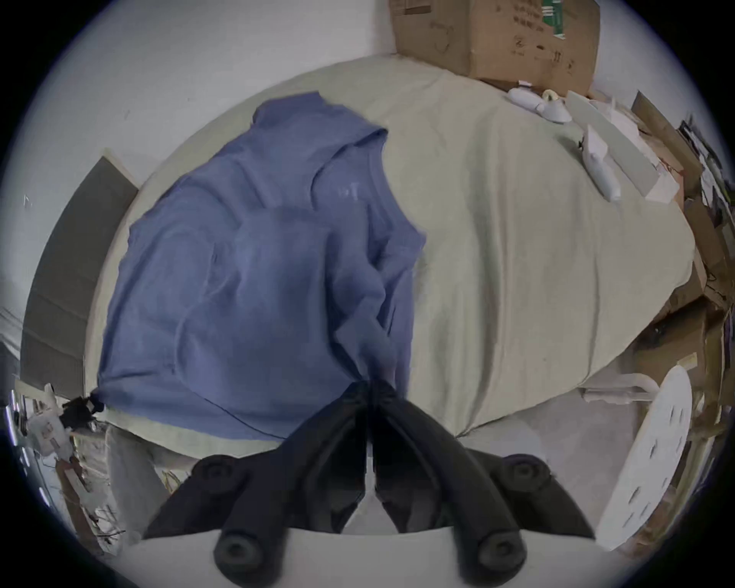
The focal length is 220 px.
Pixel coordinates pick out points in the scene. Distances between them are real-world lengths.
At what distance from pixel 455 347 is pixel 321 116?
14.06 inches

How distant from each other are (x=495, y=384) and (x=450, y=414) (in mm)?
37

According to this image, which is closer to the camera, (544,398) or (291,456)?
(291,456)

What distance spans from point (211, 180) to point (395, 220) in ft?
0.926

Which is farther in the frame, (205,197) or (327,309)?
(205,197)

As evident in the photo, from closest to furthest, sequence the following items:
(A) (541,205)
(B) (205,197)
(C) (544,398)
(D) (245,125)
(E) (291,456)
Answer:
1. (E) (291,456)
2. (C) (544,398)
3. (A) (541,205)
4. (B) (205,197)
5. (D) (245,125)

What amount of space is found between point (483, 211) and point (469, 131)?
0.502 feet

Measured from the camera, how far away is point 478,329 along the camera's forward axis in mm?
137

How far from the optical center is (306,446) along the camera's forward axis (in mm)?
56

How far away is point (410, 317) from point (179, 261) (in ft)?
0.944

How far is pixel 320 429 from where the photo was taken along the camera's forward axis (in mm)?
65

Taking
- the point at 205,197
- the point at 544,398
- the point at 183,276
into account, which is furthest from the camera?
the point at 205,197

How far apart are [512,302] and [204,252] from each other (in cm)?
31.0

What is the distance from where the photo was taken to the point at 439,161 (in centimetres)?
20.0

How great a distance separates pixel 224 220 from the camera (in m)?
0.214

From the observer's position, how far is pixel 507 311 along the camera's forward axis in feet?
0.448

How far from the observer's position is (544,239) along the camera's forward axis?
0.148 metres

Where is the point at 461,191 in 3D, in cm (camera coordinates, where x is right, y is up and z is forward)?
(8.9, 9.8, 17.9)

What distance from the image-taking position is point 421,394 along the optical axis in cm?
13.1

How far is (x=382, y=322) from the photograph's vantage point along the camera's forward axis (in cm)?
14.7

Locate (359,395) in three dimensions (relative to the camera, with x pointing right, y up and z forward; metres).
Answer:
(-0.004, -0.045, 0.090)

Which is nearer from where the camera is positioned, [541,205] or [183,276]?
[541,205]

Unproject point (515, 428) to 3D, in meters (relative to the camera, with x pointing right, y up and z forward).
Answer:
(0.104, -0.094, 0.110)
